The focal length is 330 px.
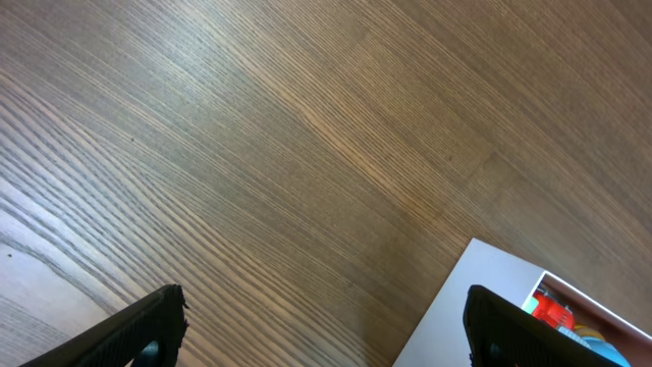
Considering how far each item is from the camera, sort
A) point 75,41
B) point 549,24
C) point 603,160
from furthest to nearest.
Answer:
1. point 603,160
2. point 549,24
3. point 75,41

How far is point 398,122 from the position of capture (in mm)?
303

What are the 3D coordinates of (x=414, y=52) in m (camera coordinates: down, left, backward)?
(-0.120, -0.079, -0.300)

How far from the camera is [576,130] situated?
33.0 centimetres

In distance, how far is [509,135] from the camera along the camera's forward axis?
1.050 ft

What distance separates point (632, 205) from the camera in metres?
0.347

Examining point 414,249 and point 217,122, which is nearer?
point 217,122

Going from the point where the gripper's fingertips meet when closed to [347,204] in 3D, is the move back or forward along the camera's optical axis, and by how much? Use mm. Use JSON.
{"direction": "forward", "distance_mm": 208}

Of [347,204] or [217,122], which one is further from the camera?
[347,204]

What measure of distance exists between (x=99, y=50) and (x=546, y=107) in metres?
0.405

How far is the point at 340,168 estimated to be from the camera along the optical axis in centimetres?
29.9

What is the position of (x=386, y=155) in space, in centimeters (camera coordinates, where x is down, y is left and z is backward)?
(-2.6, -5.5, -30.4)

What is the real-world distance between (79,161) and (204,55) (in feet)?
0.439

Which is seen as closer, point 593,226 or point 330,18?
point 330,18

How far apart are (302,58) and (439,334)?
0.885 feet

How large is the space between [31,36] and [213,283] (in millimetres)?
245

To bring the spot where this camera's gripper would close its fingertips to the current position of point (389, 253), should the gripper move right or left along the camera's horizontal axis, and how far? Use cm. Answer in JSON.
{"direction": "right", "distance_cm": 6.0}

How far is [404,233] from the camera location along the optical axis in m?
0.313

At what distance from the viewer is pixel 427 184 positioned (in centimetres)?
31.2

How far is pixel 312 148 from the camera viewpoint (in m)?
0.294

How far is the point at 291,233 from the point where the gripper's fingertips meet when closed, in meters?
0.205

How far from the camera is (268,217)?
294mm

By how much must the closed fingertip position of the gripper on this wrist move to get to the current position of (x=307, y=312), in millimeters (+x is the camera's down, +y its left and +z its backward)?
(85, 17, -212)

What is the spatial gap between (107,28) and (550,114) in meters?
0.406

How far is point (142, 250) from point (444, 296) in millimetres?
276

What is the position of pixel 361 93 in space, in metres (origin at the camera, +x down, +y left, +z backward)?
(-0.081, -0.031, -0.296)

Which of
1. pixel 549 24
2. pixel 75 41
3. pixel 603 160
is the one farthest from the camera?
pixel 603 160
